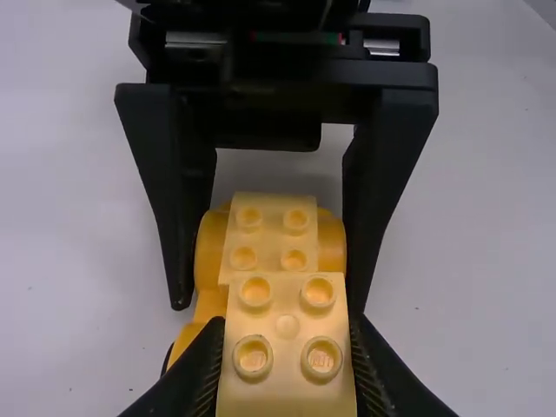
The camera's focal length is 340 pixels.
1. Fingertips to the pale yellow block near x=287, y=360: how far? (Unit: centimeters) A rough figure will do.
1 centimeter in a straight line.
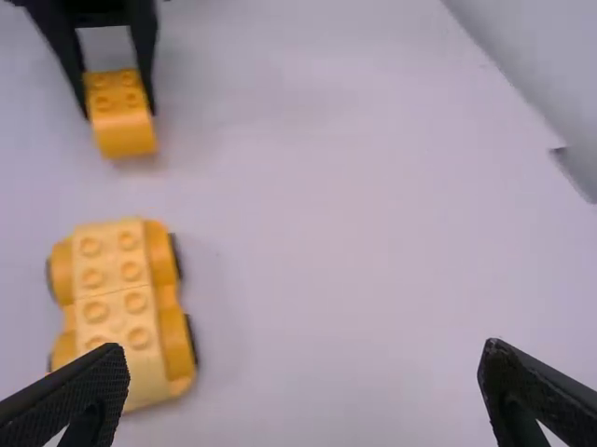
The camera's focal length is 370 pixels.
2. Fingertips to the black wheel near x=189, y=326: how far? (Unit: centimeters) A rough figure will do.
11 centimeters in a straight line.
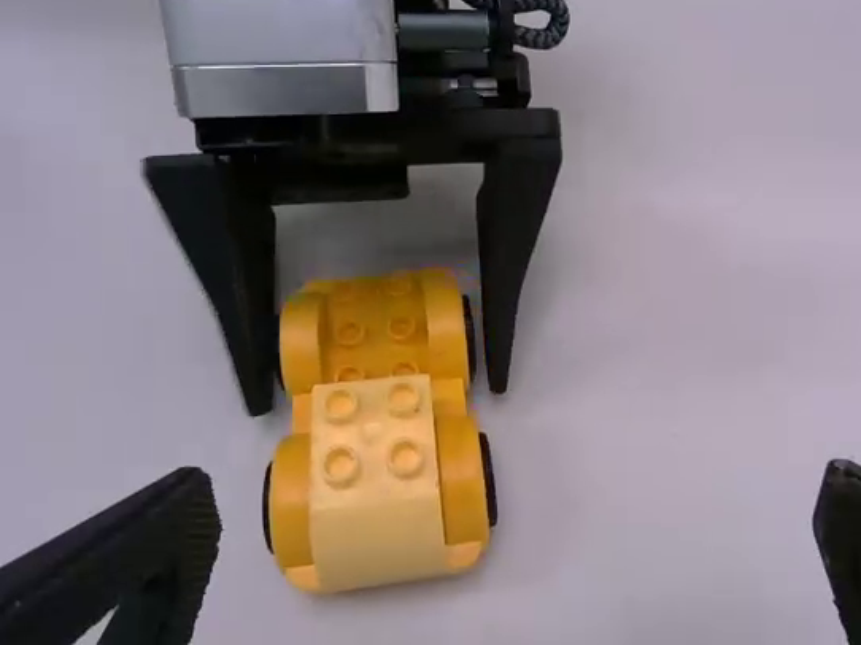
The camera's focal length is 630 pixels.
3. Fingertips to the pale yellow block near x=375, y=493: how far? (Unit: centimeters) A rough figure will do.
7 centimeters in a straight line.
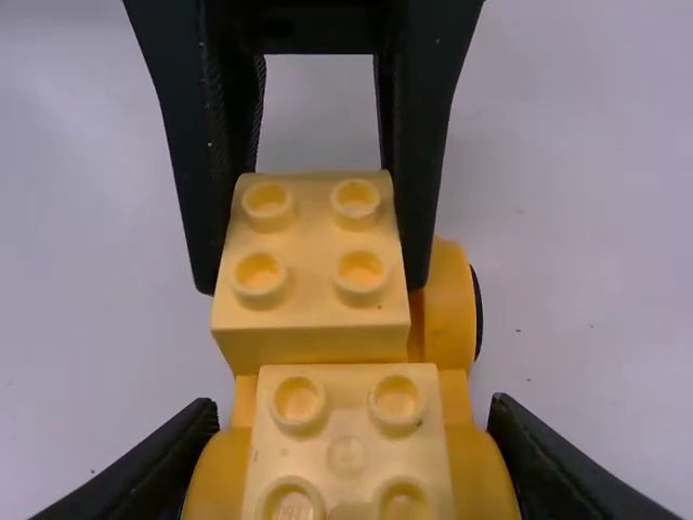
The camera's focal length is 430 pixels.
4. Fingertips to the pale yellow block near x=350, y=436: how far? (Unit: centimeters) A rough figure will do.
3 centimeters in a straight line.
